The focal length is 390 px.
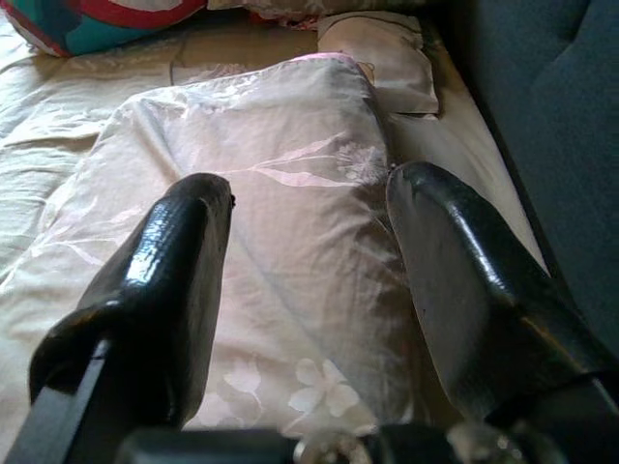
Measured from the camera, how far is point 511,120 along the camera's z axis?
467 mm

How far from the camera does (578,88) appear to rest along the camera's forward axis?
332 mm

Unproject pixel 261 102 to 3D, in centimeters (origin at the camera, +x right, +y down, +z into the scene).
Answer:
(-5.6, -14.2, 44.4)

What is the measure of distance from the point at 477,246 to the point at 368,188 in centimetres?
28.9

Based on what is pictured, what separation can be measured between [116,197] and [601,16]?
45.0cm

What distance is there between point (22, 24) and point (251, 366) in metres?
0.875

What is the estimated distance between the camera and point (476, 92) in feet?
1.896

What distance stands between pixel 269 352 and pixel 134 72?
0.718 metres

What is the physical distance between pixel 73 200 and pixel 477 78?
1.785 feet

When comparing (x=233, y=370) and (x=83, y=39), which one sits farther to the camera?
(x=83, y=39)

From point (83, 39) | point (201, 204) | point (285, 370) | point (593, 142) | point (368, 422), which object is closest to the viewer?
point (201, 204)

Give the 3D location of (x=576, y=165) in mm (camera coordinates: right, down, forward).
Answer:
(228, -55, 341)

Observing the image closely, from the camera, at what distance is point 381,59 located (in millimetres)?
599

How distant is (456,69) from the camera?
0.652 meters

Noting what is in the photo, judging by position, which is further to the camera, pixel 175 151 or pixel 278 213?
pixel 175 151

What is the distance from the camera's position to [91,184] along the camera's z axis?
16.65 inches

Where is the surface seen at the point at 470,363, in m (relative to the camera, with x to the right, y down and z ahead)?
(0.027, 0.022, 0.066)

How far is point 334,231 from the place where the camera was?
30.9cm

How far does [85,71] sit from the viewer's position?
30.91 inches

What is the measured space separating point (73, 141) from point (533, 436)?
75.2cm

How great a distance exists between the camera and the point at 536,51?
0.398 meters

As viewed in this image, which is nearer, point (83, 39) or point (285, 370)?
point (285, 370)

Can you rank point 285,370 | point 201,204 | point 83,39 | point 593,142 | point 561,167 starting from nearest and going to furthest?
point 201,204 → point 285,370 → point 593,142 → point 561,167 → point 83,39
